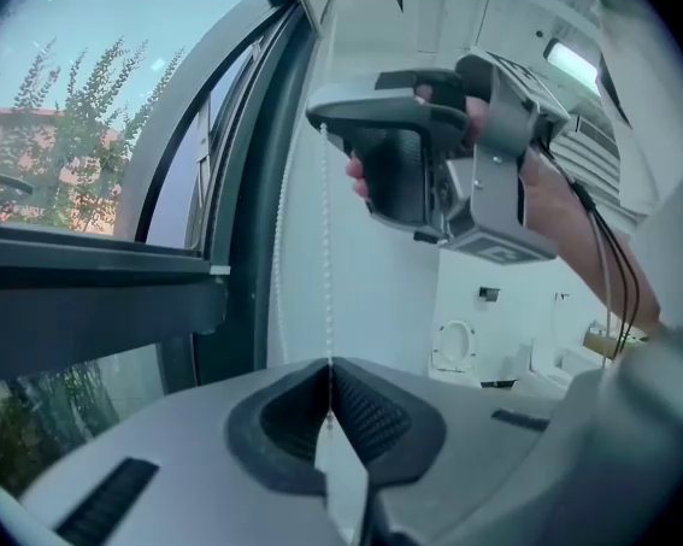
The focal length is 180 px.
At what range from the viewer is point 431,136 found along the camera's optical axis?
10.1cm

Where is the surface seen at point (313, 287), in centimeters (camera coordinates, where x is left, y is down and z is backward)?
(3.8, 2.0, -24.9)

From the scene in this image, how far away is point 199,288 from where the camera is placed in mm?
184

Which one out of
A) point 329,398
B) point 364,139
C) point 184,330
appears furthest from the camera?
point 184,330

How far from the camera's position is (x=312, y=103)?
10.2 centimetres

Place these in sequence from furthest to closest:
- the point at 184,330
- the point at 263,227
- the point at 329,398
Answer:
1. the point at 263,227
2. the point at 184,330
3. the point at 329,398

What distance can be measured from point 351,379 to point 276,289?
0.656ft

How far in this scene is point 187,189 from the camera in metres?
0.243

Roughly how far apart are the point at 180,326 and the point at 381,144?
0.882 feet

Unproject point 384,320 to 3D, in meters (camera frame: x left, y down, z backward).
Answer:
(-0.057, 0.061, -0.232)

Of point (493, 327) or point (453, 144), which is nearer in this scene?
point (453, 144)

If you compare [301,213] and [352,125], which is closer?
[352,125]

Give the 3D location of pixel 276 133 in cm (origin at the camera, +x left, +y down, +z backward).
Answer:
(9.5, -21.2, -22.3)

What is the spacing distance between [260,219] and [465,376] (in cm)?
180.5

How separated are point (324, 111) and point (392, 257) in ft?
0.574

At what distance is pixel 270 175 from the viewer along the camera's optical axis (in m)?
0.225

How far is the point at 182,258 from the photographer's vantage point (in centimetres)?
14.5

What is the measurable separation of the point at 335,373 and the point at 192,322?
19.2 cm

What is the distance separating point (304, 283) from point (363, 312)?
0.091m

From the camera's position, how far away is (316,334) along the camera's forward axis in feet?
0.816

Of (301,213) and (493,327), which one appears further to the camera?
(493,327)

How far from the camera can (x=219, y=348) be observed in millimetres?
234

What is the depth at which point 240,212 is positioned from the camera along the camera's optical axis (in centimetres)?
22.5
